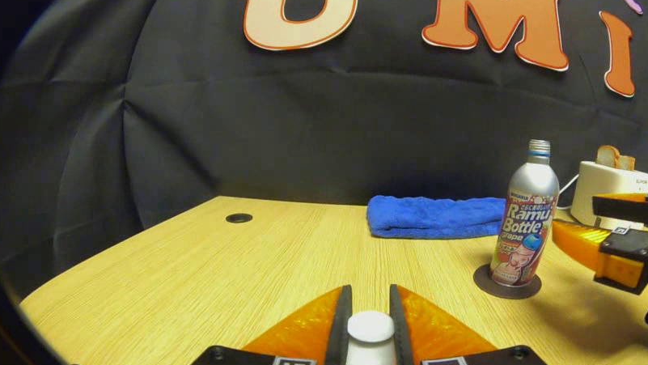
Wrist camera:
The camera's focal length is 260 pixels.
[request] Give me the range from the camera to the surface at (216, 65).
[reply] ~57.7 centimetres
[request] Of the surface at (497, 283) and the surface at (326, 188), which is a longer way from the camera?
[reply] the surface at (326, 188)
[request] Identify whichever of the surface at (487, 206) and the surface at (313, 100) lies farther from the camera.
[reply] the surface at (313, 100)
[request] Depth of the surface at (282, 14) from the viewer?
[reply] ~50.7 centimetres
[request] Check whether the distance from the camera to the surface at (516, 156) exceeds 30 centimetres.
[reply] yes
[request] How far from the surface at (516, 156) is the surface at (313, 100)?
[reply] ~50.2 centimetres
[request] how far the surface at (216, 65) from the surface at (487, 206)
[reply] ~77.1 centimetres
